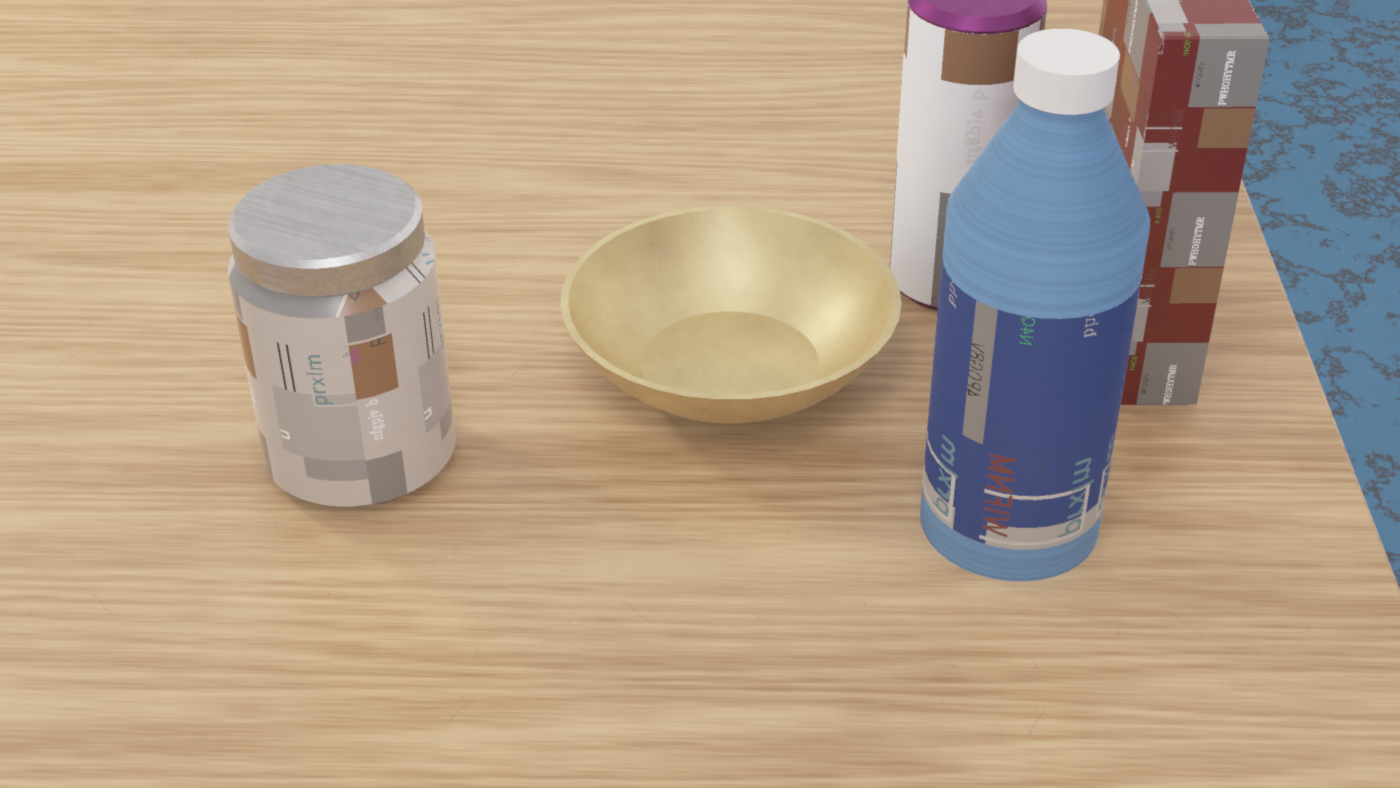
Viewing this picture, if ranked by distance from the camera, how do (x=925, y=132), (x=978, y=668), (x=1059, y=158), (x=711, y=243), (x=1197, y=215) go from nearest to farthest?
(x=1059, y=158)
(x=978, y=668)
(x=1197, y=215)
(x=925, y=132)
(x=711, y=243)

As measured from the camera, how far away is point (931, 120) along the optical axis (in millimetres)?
718

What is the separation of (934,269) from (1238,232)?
0.16 m

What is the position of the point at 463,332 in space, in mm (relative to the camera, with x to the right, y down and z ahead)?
(-97, -25, 762)

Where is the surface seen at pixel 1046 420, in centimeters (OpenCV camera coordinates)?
(11.2, 0.9, 59.9)

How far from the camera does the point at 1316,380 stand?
73.3 centimetres

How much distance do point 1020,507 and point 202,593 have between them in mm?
281

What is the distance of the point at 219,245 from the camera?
0.81m

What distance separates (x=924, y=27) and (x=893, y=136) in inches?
7.44

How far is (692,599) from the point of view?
636mm

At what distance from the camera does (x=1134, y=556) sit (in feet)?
2.14

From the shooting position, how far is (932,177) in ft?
2.40

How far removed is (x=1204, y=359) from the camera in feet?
2.32

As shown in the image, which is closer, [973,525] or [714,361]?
[973,525]

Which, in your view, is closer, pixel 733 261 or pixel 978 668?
pixel 978 668

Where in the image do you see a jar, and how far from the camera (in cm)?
(342,334), 62.2 cm

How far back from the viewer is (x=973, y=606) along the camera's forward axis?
63.3cm

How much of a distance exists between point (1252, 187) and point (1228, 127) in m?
1.72

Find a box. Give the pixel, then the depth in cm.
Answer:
[1182,170], 65.6 cm
